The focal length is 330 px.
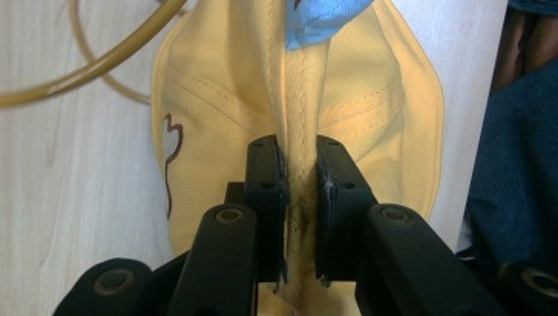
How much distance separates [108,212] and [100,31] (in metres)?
0.152

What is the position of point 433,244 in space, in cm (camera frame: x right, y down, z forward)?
(2.9, 1.7, 6.5)

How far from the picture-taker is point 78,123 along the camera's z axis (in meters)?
0.272

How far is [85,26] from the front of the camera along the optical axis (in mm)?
262

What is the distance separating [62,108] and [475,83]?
0.339 meters

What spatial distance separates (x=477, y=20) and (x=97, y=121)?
0.316m

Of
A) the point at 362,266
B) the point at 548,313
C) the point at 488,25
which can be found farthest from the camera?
the point at 488,25

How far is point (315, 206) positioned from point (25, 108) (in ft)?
0.961

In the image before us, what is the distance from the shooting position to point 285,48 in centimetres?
8.9

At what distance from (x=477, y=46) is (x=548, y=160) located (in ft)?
0.370

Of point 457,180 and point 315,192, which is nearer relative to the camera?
point 315,192

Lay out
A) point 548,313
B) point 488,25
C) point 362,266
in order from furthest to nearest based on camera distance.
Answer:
point 488,25 → point 362,266 → point 548,313

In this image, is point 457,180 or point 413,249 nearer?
point 413,249

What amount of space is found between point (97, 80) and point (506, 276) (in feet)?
0.966

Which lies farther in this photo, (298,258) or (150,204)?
(150,204)

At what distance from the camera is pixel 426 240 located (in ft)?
0.218

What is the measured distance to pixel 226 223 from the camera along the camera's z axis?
71 millimetres

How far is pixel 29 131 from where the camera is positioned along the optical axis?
0.897 ft

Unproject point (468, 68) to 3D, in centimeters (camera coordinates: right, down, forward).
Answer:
(14.8, -7.1, 26.7)

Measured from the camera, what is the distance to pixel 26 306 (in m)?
0.294

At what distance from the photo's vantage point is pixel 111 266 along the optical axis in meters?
0.060

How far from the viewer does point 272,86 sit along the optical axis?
93 millimetres

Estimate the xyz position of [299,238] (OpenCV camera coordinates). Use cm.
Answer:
(0.6, 2.3, 9.6)
